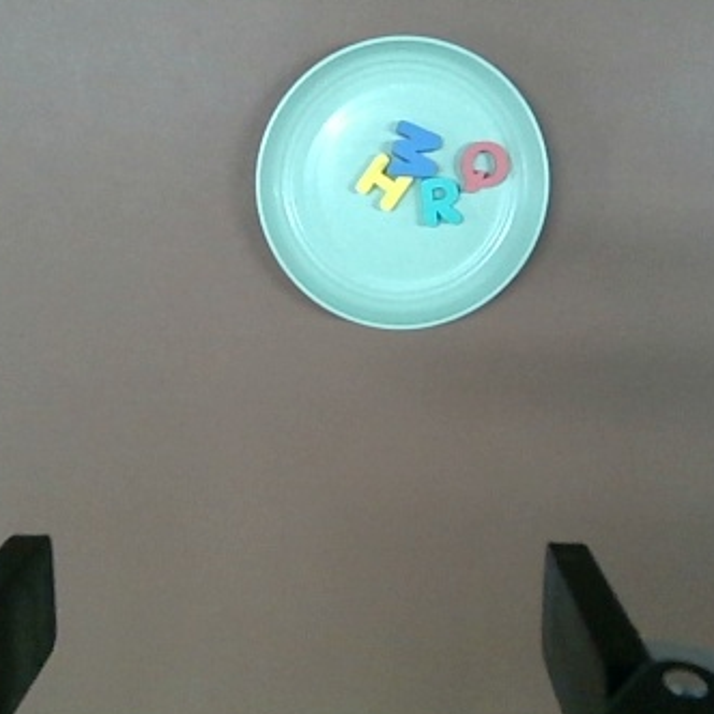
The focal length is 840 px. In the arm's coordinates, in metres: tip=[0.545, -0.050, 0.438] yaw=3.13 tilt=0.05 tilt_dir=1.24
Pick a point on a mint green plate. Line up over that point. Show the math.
Mint green plate: pixel (381, 269)
Going straight down, the gripper lands at: (349, 272)
Offset right in the picture ~ 0.024 m
Offset up in the picture ~ 0.000 m
Picture right, in the arm's axes = (cos(yaw), sin(yaw)) = (cos(3.13), sin(3.13)) = (-1.000, 0.012)
Picture up, in the arm's axes = (-sin(yaw), cos(yaw)) = (-0.012, -1.000)
Move = offset right * picture right + offset up * picture up = 0.024 * (-1.000, 0.012) + 0.000 * (-0.012, -1.000) = (-0.024, 0.000) m
New position = tip + move = (0.545, -0.050) + (-0.024, 0.000) = (0.521, -0.050) m
Length of the move = sqrt((-0.024)**2 + 0.000**2) = 0.024 m
Lined up before moving (within 0.02 m)? 0.024 >= 0.02, so no
